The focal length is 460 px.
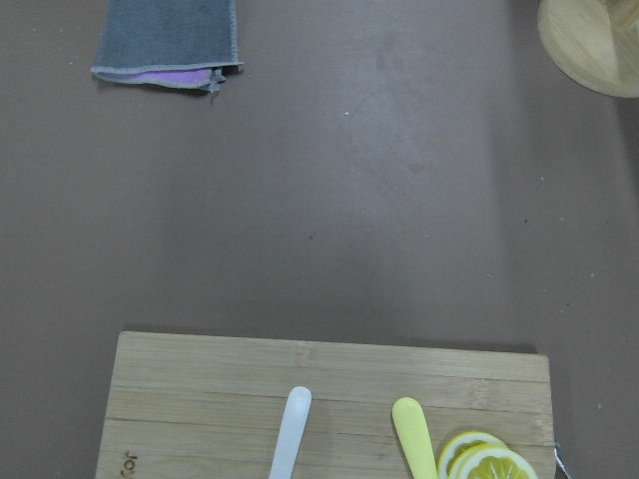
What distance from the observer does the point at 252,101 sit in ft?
1.402

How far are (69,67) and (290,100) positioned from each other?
21.3cm

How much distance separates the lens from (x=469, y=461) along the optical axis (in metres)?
0.314

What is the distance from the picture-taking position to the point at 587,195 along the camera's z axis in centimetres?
40.1

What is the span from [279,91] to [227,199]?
0.377 feet

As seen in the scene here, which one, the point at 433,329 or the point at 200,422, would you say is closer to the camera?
the point at 200,422

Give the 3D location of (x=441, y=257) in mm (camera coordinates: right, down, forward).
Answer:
(101, 17, 387)

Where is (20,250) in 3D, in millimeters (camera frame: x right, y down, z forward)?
(-253, 11, 389)

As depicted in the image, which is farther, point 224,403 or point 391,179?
point 391,179

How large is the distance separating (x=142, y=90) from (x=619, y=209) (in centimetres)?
44.0

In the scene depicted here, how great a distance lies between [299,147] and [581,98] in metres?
0.266

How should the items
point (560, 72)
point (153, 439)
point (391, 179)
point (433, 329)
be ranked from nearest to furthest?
point (153, 439) < point (433, 329) < point (391, 179) < point (560, 72)

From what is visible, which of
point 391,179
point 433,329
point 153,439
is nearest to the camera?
point 153,439

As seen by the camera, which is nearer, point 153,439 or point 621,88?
point 153,439

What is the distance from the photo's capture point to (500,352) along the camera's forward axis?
0.350 meters

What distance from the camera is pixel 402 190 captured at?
1.323 feet

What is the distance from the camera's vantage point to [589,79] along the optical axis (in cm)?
42.4

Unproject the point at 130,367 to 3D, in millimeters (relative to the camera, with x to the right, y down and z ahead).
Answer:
(-143, 98, 348)

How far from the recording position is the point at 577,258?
0.386 m

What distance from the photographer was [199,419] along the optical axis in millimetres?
338

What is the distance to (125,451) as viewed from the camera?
1.089ft

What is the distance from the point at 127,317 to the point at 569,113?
427mm

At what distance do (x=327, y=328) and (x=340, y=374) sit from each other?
40 mm
